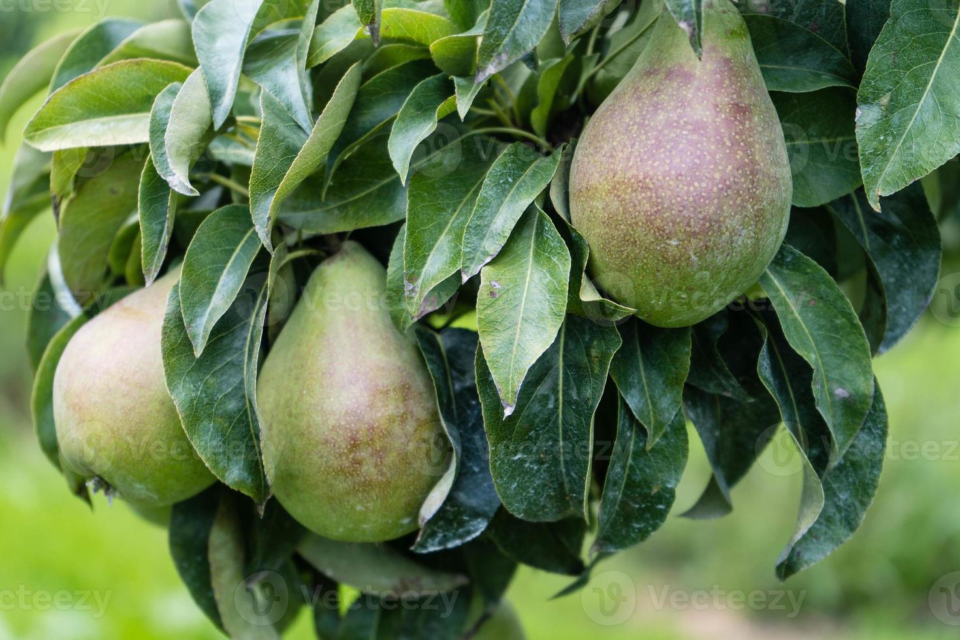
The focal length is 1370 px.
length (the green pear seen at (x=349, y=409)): 4.0 inches
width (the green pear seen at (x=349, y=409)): 2.4 inches
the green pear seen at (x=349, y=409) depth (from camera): 18.5 inches
